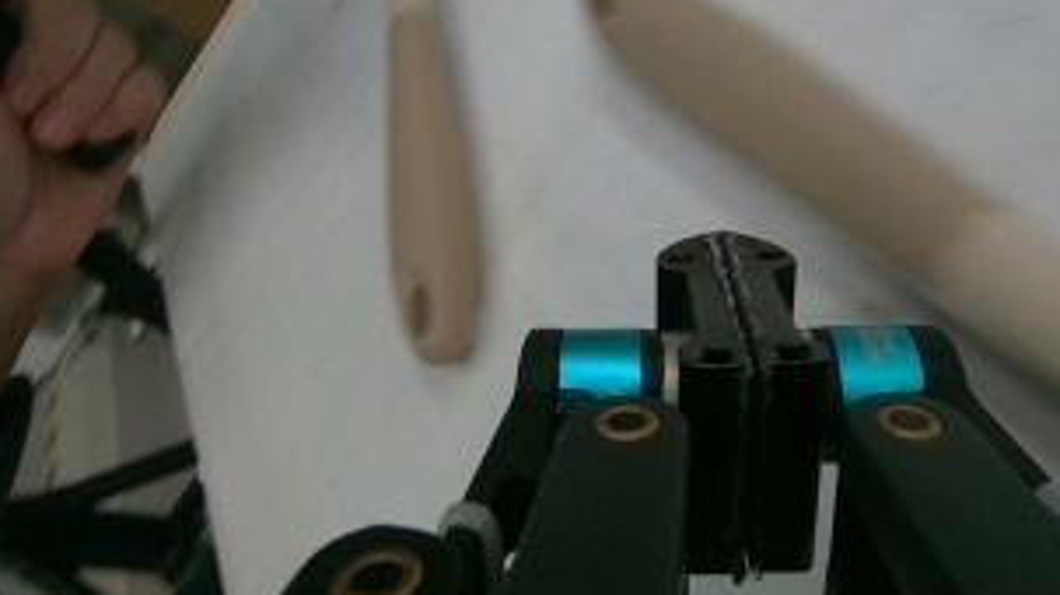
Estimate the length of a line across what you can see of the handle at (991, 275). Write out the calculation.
Real size ≈ 1.6 cm
Endpoints: (962, 319), (1028, 224)
Size in pixels = √((1028 - 962)² + (319 - 224)²) = 116 px
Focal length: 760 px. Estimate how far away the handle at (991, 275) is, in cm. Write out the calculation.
Depth = focal length · real size / size in pixels = 760 · 1.6 / 116 = 10.5 cm
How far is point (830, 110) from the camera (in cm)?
12.9
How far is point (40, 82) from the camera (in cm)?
26.0
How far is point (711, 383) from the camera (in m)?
0.067
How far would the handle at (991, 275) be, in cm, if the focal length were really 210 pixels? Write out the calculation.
Depth = focal length · real size / size in pixels = 210 · 1.6 / 116 = 2.9 cm
